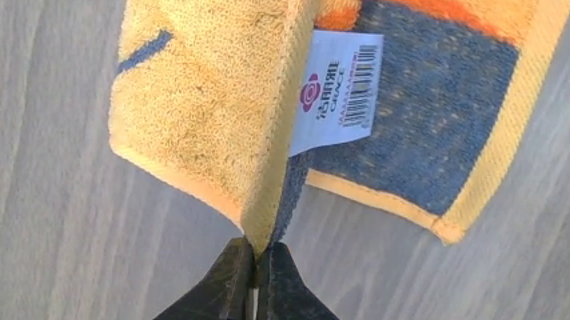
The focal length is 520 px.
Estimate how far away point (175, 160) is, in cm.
16.1
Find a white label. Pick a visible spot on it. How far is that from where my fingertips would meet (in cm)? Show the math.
Where the fingertips would meet: pixel (259, 249), depth ≈ 14.9 cm
White label: pixel (337, 104), depth ≈ 14.4 cm
Ahead = object depth − fingertip depth = 14.4 − 14.9 = -0.5 cm
Right of the fingertips ≈ 2.1 cm
Down from the fingertips ≈ -4.0 cm
Distance = √(ahead² + right² + down²) = √((-0.5)² + 2.1² + (-4.0)²) = 4.5 cm
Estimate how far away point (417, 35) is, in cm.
16.3
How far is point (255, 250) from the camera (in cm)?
13.3
